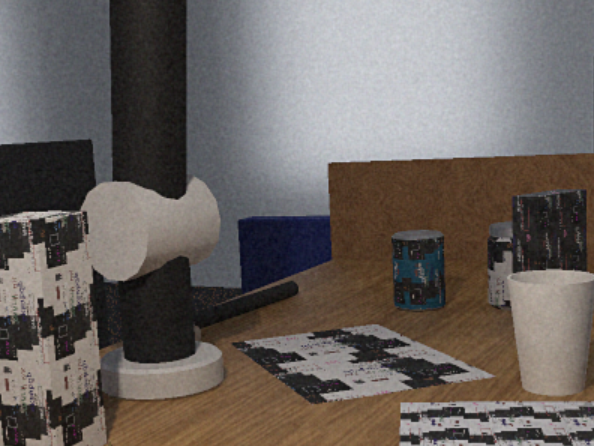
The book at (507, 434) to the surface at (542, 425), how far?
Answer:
roughly 3.8 centimeters
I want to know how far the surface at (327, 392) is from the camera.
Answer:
roughly 97.8 centimeters
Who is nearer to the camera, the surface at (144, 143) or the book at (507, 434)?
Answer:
the book at (507, 434)
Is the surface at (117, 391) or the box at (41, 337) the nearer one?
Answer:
the box at (41, 337)
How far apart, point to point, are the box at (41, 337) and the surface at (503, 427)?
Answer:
roughly 39.9 centimeters
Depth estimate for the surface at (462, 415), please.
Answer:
roughly 83.9 centimeters
